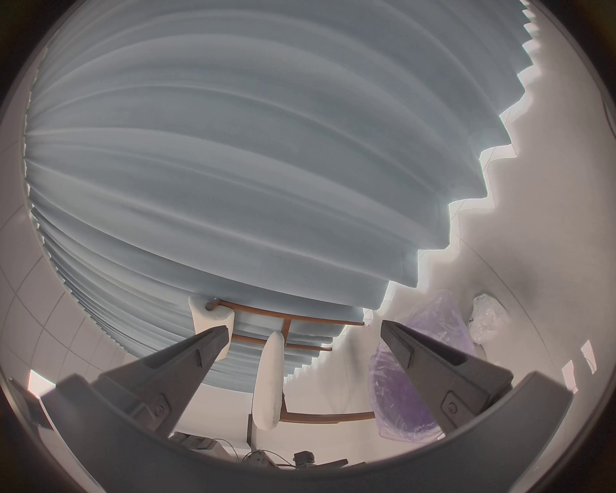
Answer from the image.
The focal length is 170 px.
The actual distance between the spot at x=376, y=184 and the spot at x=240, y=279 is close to 47.2 centimeters.
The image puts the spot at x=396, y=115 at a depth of 24.2 centimeters.
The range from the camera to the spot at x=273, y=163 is 29.5 centimeters.
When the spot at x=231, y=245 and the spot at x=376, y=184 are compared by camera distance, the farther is the spot at x=231, y=245.
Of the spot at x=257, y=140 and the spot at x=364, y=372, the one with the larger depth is the spot at x=364, y=372.
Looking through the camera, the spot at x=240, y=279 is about 51.1 centimeters away.
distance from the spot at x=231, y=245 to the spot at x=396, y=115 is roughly 53.7 centimeters
